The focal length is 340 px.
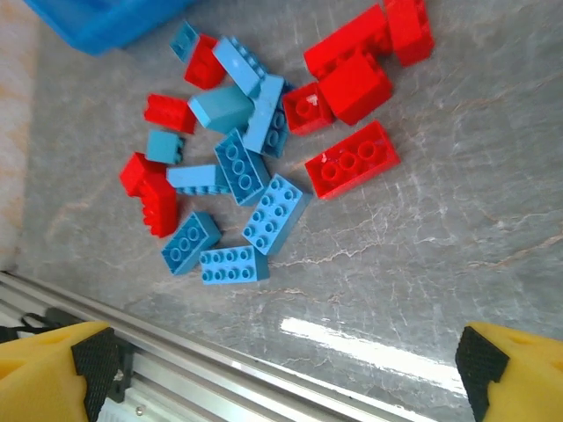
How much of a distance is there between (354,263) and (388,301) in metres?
0.038

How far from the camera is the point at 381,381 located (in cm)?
25.5

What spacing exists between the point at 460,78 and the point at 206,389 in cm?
35.7

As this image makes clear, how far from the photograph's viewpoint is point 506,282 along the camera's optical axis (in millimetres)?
217

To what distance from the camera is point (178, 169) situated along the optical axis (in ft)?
1.098

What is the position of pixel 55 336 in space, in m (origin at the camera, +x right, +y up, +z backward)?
(-0.055, -0.030, -0.081)

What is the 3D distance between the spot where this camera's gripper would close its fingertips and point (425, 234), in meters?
0.181

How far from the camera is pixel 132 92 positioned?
431 mm

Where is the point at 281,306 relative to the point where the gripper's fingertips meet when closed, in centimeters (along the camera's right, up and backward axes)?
(-0.4, -5.2, -21.0)

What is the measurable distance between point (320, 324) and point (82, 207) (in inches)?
15.09

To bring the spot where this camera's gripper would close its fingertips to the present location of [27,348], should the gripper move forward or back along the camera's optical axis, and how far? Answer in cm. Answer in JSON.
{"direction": "back", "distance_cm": 2.0}

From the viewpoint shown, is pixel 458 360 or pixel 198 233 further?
pixel 198 233

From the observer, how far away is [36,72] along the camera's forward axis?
57.5 centimetres

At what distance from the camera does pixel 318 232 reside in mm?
288

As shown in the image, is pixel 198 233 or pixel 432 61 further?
pixel 198 233

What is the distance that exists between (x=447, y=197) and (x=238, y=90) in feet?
0.664

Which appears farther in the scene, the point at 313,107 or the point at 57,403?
the point at 313,107

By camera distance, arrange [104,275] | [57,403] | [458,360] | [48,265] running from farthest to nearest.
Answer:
[48,265] > [104,275] > [458,360] > [57,403]

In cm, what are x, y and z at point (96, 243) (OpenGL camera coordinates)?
(-25.3, -4.8, -45.7)

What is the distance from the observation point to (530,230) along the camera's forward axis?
212 mm

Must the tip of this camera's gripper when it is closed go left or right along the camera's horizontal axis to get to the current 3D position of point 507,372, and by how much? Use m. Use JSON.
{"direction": "right", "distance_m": 0.047}

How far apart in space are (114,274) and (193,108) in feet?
0.831

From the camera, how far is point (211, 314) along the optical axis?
13.57 inches

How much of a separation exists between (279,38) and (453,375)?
0.310 metres

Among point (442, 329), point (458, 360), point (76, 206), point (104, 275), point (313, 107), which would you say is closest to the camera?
point (458, 360)

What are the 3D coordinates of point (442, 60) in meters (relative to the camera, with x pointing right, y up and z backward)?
(0.113, 0.106, -0.244)

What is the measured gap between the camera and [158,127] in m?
0.402
